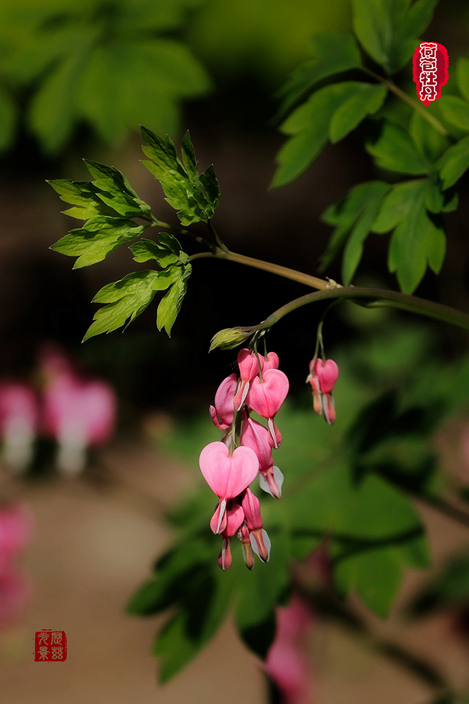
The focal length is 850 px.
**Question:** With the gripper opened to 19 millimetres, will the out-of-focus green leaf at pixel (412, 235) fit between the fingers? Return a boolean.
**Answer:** False

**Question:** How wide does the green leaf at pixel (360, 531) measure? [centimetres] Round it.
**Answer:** Around 5 centimetres

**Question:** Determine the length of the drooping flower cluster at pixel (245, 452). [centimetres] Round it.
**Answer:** Around 8 centimetres

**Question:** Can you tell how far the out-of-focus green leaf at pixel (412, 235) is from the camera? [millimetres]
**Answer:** Around 366 millimetres

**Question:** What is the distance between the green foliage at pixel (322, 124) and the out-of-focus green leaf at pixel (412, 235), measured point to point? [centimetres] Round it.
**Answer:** Around 7 centimetres

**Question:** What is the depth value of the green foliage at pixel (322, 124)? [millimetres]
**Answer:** Around 390 millimetres

